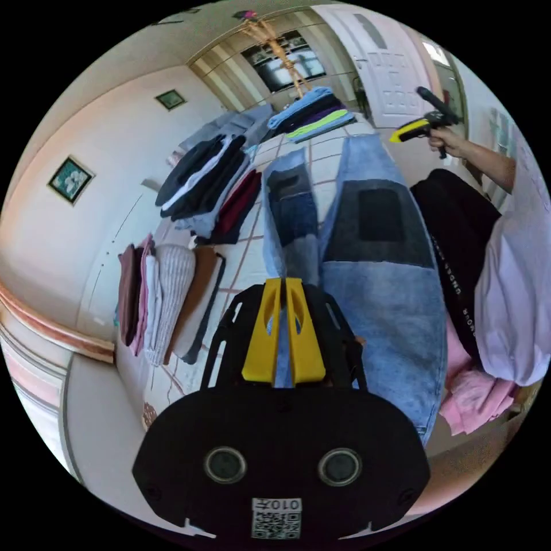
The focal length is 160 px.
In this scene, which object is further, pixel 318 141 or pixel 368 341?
pixel 318 141

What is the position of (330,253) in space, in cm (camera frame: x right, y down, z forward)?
(12.9, -6.5, 37.2)

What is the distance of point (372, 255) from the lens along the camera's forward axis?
324mm

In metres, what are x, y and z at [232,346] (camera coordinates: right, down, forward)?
(-0.022, 0.032, 0.073)

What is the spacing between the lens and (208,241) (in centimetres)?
70.1

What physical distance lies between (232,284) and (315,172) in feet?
1.813

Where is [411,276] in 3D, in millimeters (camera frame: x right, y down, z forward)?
(280, -10, 266)

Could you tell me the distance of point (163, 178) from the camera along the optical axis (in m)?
1.824

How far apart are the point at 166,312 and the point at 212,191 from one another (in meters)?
0.420

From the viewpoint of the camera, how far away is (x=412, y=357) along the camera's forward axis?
0.207 m

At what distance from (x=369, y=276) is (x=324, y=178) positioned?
0.433m

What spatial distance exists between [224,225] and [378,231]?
20.82 inches

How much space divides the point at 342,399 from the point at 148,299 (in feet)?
1.610

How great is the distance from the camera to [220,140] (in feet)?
1.530

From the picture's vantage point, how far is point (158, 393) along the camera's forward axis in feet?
1.742

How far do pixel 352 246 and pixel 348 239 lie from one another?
2.5 centimetres

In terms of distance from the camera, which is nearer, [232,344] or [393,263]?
[232,344]

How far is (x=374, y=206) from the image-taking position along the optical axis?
0.365 meters

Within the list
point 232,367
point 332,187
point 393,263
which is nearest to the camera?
point 232,367

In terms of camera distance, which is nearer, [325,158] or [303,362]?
[303,362]

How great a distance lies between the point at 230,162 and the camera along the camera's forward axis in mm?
502

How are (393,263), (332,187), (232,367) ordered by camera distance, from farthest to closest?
1. (332,187)
2. (393,263)
3. (232,367)

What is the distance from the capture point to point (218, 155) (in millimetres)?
465
